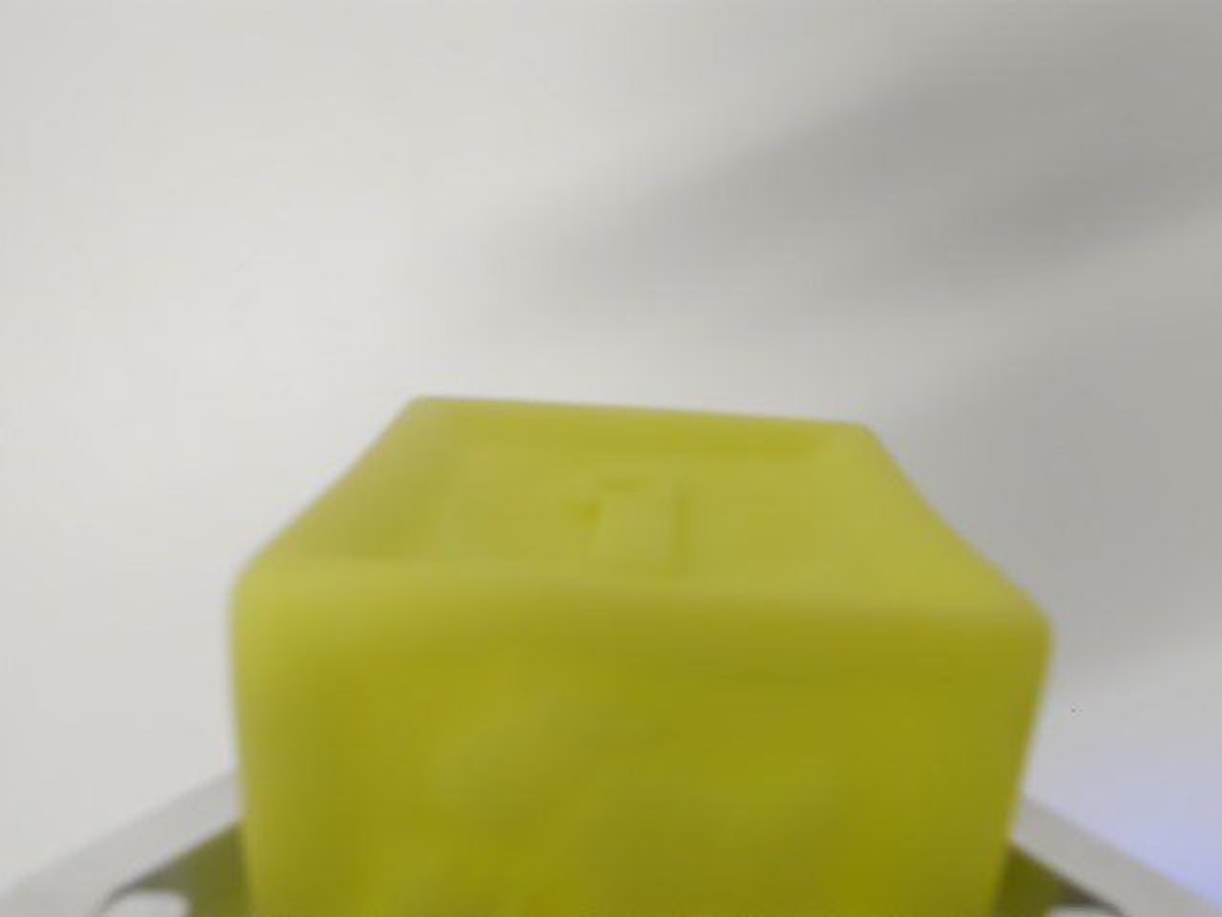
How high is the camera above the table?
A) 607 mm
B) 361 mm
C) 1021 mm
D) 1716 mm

B)

